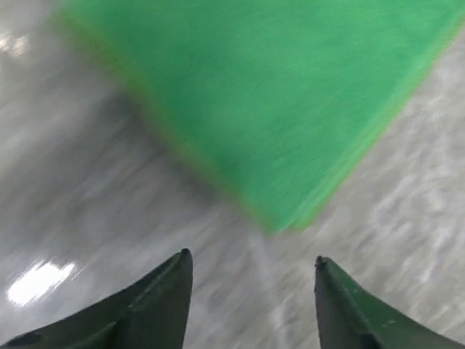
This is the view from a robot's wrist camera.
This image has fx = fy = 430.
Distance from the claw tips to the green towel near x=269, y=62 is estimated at 0.097 metres.
